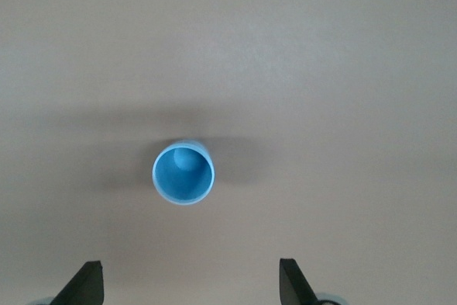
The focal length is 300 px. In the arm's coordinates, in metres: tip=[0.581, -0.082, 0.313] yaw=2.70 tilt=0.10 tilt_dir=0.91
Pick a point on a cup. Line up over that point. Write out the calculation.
Cup: at (183, 168)
Where the gripper would land: (206, 151)
Offset right in the picture: about -0.035 m
Offset up in the picture: about -0.027 m
Picture right, in the arm's axes = (cos(yaw), sin(yaw)) = (cos(2.70), sin(2.70)) = (-0.904, 0.427)
Picture up, in the arm's axes = (-sin(yaw), cos(yaw)) = (-0.427, -0.904)
Move = offset right * picture right + offset up * picture up = -0.035 * (-0.904, 0.427) + (-0.027) * (-0.427, -0.904) = (0.043, 0.009) m
Goal = tip + move = (0.581, -0.082) + (0.043, 0.009) = (0.624, -0.073) m
Distance to move = sqrt(0.043^2 + 0.009^2) = 0.044 m
Lined up to begin with (within 0.02 m)? 0.044 >= 0.02, so no
